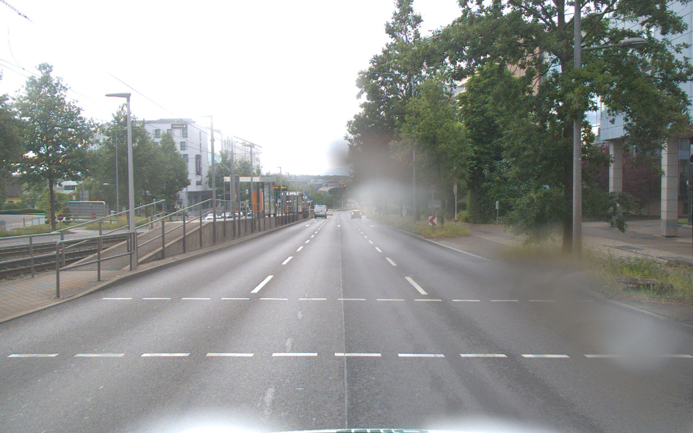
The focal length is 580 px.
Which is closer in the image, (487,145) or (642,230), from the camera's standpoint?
(642,230)

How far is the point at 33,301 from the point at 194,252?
34.0 ft

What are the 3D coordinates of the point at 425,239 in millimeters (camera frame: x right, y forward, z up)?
(4147, 33014, -1398)

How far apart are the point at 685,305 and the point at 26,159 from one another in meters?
51.7

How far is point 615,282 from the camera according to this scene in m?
11.1

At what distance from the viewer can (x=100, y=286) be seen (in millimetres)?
11439

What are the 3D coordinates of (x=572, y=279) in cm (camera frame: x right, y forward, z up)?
(481, 1269, -138)

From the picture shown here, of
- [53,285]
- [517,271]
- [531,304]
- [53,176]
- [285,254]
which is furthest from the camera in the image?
[53,176]

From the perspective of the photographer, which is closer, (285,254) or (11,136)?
(285,254)

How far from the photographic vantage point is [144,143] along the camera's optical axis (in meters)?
72.3

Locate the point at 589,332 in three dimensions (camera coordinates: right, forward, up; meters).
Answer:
(3.14, 7.68, -1.51)

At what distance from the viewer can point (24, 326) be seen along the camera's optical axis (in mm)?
7961

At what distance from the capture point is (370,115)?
146ft

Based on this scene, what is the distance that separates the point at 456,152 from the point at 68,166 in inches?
1327

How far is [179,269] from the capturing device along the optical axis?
15464mm

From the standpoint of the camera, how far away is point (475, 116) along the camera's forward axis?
4892 centimetres

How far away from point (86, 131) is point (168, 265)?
4413 cm

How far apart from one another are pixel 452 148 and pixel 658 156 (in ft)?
71.5

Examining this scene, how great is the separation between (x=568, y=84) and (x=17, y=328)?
12.0m

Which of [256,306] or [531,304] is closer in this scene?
[256,306]

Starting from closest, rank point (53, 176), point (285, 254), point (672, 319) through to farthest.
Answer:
point (672, 319)
point (285, 254)
point (53, 176)

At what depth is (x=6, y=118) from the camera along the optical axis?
39.5 meters

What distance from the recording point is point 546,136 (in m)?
17.4
